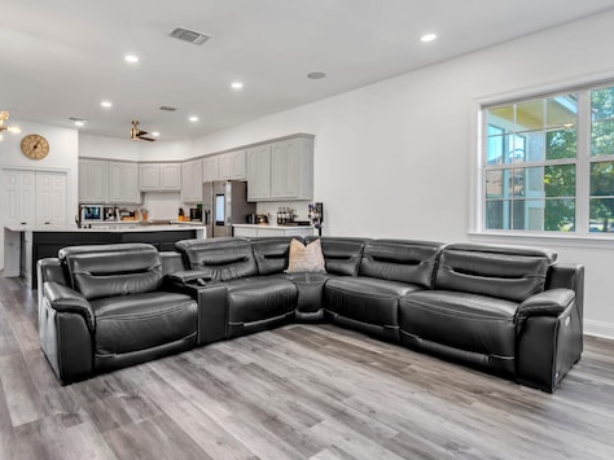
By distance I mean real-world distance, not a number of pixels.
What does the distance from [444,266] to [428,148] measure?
191 cm

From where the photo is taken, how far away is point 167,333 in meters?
3.02

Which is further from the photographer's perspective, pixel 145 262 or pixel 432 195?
pixel 432 195

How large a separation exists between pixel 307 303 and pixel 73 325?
7.57 feet

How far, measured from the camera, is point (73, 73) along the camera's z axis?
15.9 ft

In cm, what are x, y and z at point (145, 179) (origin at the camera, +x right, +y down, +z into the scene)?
(-416, -130, 938)

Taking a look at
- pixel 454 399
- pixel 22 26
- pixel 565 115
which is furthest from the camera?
pixel 565 115

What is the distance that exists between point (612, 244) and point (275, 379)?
11.5 feet

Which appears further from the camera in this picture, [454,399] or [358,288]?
[358,288]

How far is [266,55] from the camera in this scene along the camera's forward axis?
4.57 m

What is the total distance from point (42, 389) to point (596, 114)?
5.48 m

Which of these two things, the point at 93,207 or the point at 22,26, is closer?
the point at 22,26

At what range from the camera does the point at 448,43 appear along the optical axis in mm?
4487

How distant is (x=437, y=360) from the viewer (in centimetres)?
331

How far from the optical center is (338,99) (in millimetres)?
6212

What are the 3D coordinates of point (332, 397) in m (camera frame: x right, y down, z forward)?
(0.15, 1.10, 2.56)

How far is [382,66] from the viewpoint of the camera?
510cm

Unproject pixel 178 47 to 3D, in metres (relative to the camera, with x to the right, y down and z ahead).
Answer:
(-1.49, -2.10, 4.22)

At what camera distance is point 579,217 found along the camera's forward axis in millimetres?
4240

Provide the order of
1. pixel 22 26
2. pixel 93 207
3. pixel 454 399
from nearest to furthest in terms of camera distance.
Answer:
pixel 454 399, pixel 22 26, pixel 93 207

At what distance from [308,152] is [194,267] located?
3.40 m

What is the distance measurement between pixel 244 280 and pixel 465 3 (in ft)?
11.1

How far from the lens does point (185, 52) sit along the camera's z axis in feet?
14.3
